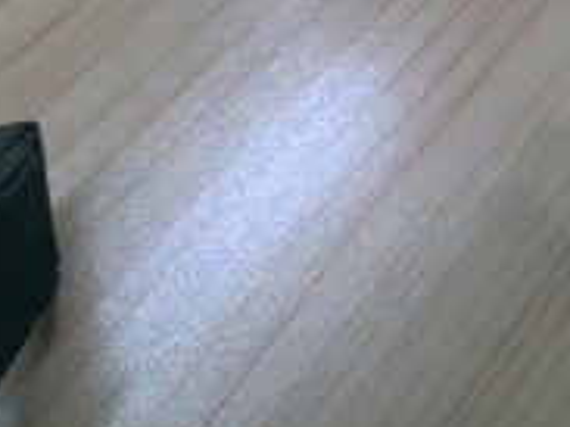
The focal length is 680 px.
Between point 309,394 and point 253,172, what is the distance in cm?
3.4

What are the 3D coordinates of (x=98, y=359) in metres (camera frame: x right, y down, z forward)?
(-0.026, 0.020, 0.095)

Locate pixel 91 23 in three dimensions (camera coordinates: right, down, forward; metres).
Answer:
(-0.034, -0.033, 0.116)

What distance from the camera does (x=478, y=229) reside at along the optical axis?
0.339 feet

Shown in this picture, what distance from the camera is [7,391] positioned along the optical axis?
0.307 ft

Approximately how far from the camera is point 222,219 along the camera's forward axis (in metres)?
0.103

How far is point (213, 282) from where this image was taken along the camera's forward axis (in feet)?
0.327

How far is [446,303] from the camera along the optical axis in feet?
0.325

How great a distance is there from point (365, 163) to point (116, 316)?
0.044m

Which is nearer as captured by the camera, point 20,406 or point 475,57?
point 20,406

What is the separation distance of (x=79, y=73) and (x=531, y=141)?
0.076 meters

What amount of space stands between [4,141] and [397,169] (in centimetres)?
5.8

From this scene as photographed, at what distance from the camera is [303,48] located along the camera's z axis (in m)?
0.115

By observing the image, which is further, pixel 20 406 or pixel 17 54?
pixel 17 54

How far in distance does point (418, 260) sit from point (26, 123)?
0.058 metres

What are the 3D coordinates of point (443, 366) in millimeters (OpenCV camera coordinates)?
(22, 21, 96)

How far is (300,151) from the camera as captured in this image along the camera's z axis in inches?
4.24

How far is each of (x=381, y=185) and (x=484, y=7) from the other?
41 mm

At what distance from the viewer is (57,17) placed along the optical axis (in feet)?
0.382

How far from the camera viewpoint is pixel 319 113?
0.362ft
